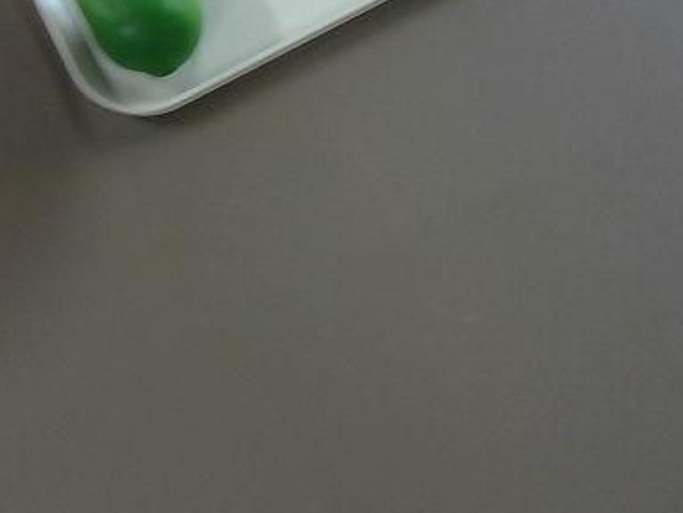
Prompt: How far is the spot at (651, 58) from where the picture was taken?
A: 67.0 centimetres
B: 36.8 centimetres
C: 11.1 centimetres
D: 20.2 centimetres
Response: B

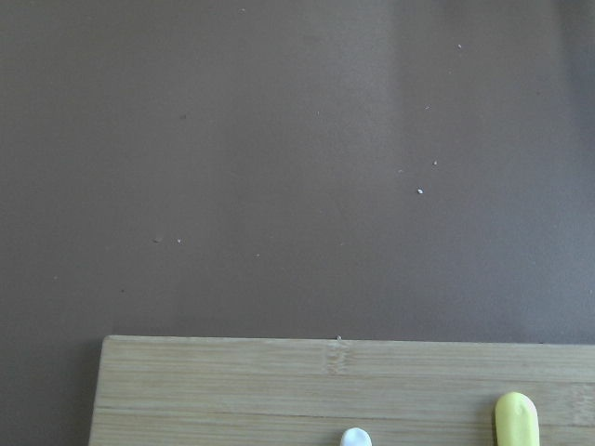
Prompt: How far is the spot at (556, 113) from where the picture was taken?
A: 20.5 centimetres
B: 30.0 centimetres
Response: B

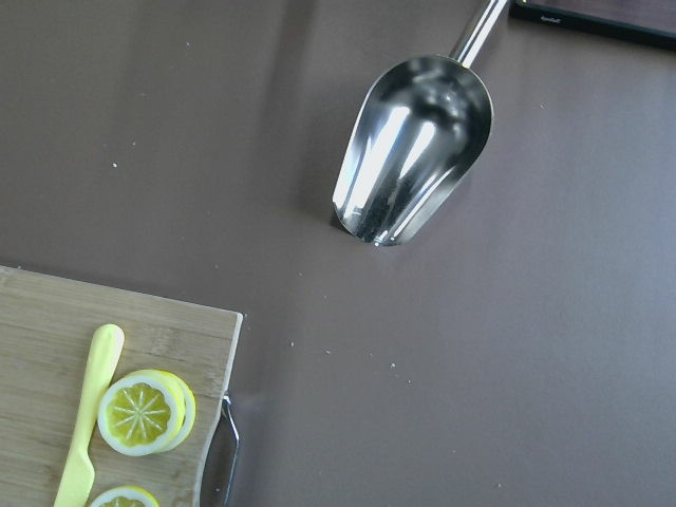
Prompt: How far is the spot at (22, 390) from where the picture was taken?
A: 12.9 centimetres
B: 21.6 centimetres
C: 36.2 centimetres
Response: C

